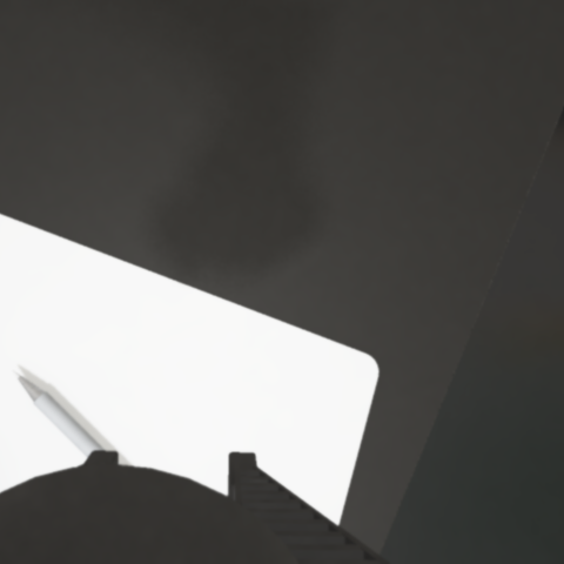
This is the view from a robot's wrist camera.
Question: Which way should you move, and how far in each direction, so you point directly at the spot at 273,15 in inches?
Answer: 2.2 in right and 11.1 in up should do it.

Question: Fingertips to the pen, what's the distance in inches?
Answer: That's about 5.6 in.

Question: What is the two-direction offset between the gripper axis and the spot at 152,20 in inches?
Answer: I'd say 1.7 in left and 10.5 in up.

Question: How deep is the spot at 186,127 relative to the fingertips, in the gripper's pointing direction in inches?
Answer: I'd say 7.2 in.

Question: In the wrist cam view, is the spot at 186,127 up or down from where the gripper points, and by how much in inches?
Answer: 7.0 in up relative to the gripper axis.

